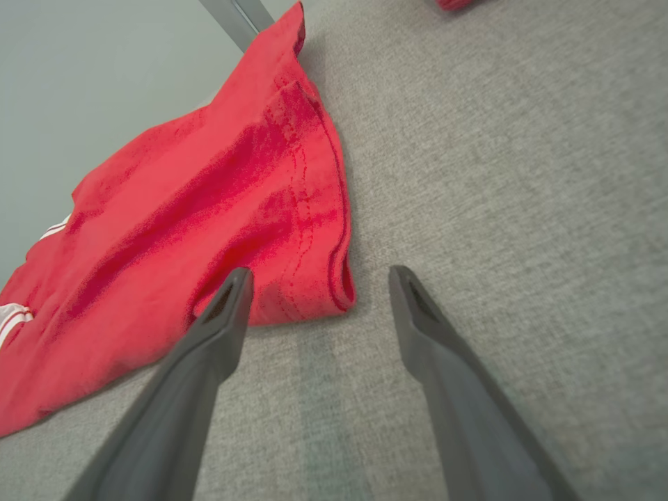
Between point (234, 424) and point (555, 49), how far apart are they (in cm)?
16.4

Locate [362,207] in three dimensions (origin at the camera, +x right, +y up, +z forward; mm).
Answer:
(10, 16, 125)

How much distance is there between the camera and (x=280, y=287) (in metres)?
0.116

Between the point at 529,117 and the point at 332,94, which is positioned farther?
the point at 332,94

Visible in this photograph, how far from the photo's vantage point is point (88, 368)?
16.0 cm

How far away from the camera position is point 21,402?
0.186 meters

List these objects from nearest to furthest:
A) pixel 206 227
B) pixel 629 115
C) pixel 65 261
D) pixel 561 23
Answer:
pixel 629 115 < pixel 561 23 < pixel 206 227 < pixel 65 261

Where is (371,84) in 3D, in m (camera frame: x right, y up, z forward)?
(0.017, 0.076, 0.157)

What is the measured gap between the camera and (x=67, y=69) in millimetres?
486

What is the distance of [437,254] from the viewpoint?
103 mm

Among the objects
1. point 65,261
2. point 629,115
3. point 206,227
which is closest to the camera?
point 629,115

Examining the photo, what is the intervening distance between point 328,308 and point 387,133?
7.4 centimetres

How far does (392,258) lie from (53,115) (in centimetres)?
68.5

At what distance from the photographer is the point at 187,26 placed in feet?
1.595

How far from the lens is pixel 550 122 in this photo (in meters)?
0.104

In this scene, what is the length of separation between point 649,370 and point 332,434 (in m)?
0.074

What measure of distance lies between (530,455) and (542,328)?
0.114 feet

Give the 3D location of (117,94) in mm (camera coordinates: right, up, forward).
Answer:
(-358, 259, 533)

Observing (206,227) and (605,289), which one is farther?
(206,227)

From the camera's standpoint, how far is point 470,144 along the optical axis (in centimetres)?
11.4

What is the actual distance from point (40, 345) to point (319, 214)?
19.5cm

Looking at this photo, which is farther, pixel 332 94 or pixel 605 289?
pixel 332 94

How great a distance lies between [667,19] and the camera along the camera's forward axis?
0.100 metres
